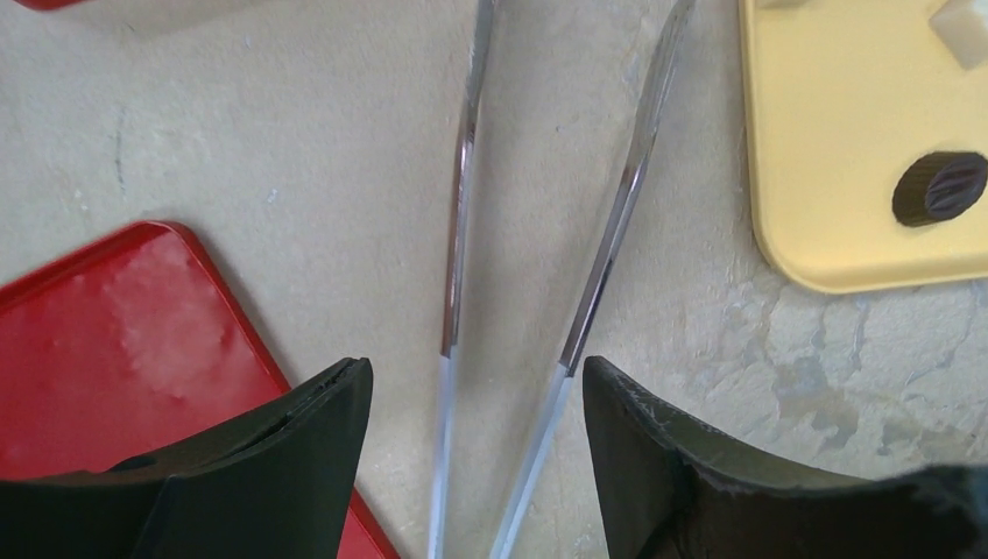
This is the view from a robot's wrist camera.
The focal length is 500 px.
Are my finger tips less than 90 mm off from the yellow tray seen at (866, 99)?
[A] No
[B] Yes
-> A
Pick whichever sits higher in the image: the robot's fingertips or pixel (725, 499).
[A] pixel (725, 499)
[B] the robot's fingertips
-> B
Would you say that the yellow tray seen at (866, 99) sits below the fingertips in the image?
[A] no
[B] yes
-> A
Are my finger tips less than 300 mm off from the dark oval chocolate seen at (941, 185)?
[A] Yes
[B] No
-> A
